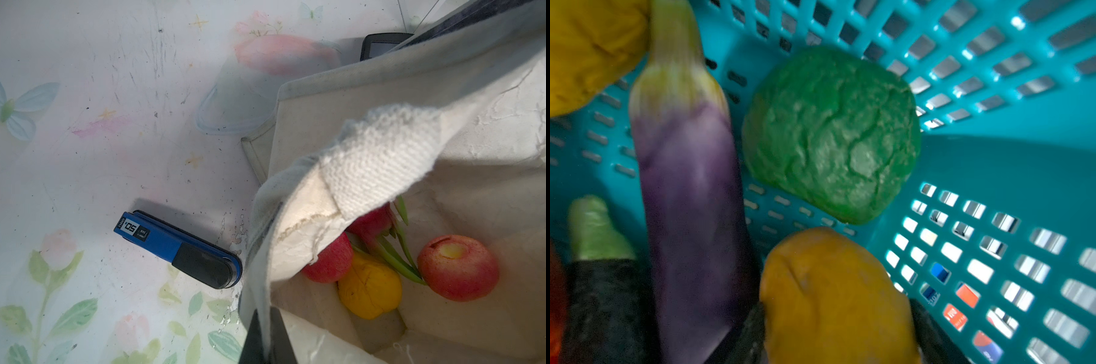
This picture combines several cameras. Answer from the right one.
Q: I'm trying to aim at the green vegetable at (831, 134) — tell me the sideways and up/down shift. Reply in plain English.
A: The sideways and vertical offset from the gripper's axis to the green vegetable at (831, 134) is 0.0 inches to the right and 2.7 inches up.
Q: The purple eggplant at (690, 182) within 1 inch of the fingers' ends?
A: No.
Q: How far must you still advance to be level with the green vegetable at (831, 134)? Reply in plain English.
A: The forward offset of the green vegetable at (831, 134) from the gripper's fingertips along the gripper's axis is 0.5 inches.
